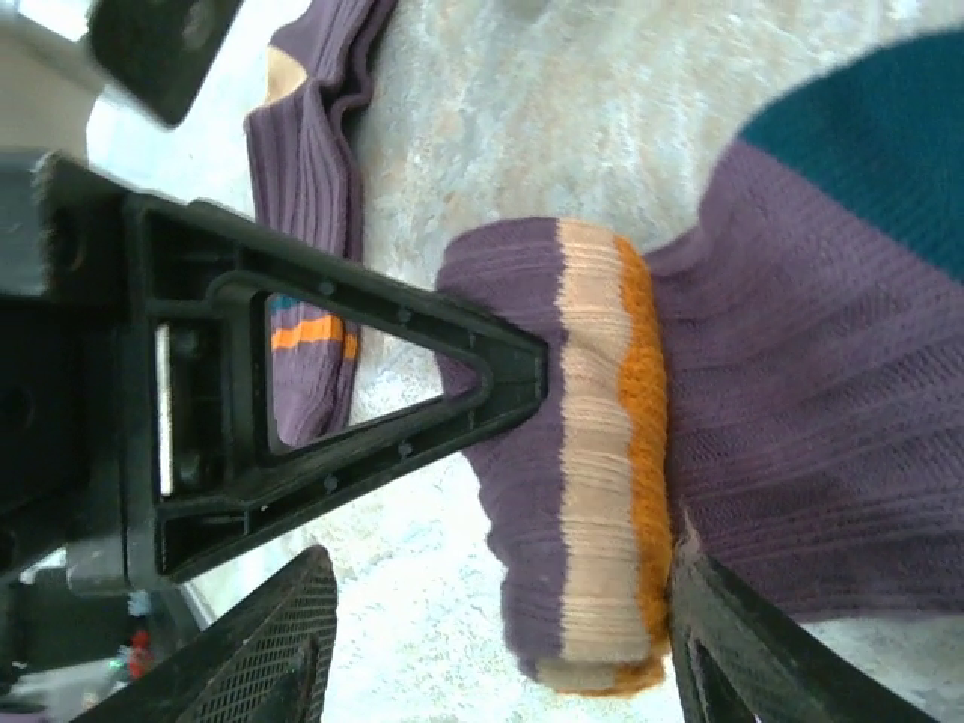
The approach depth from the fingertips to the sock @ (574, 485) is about 1.3 centimeters.
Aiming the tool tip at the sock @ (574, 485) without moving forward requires 1.3 centimeters right and 0.8 centimeters up.
